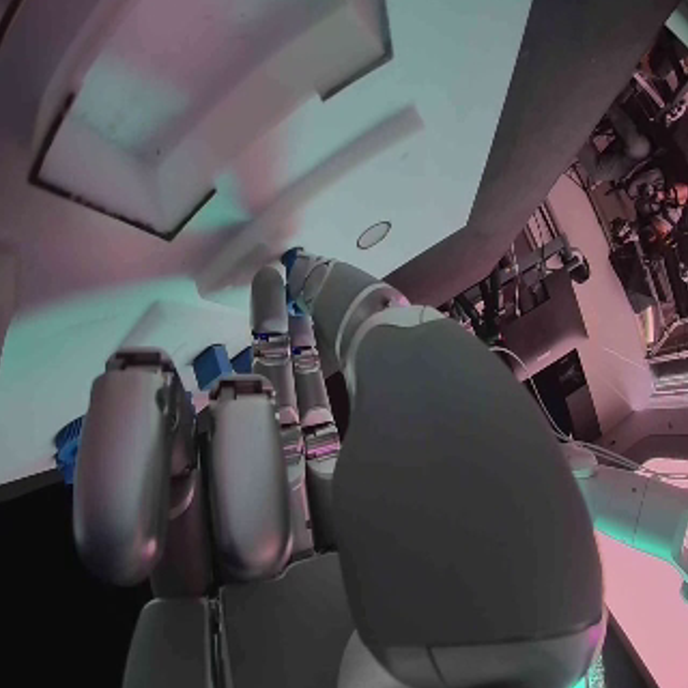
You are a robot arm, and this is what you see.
**Less than 200 mm from the camera: is that where point (426, 282) is? (Y/N)**
N

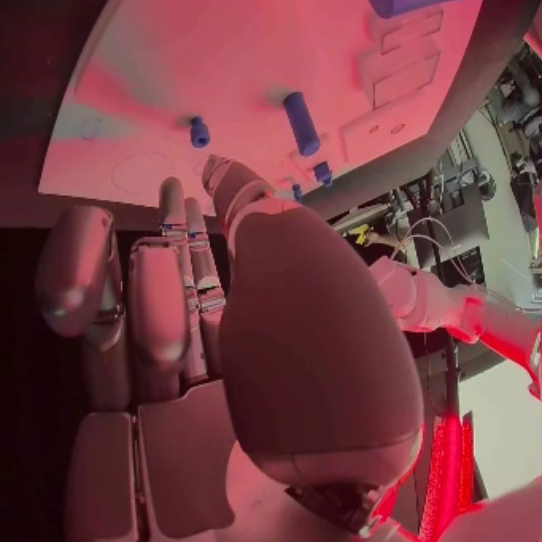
**Less than 50 mm from the camera: is that where point (158, 110) is? (Y/N)**
N

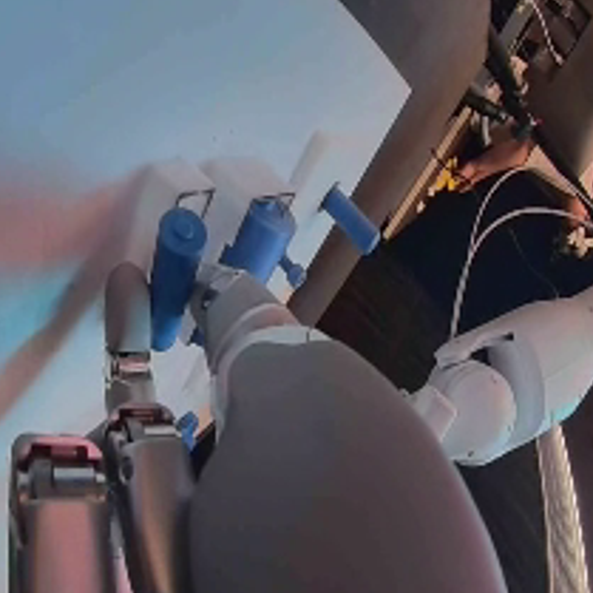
**Less than 140 mm from the camera: is that where point (458, 435) is? (Y/N)**
N

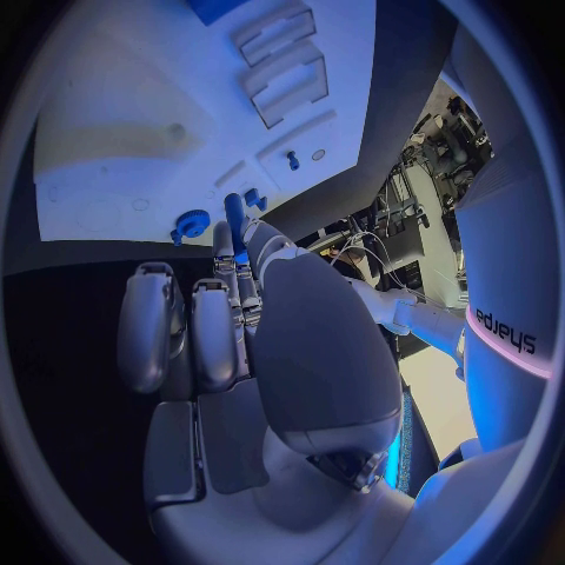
**Less than 2000 mm from the camera: is that where point (381, 233) is? (Y/N)**
Y

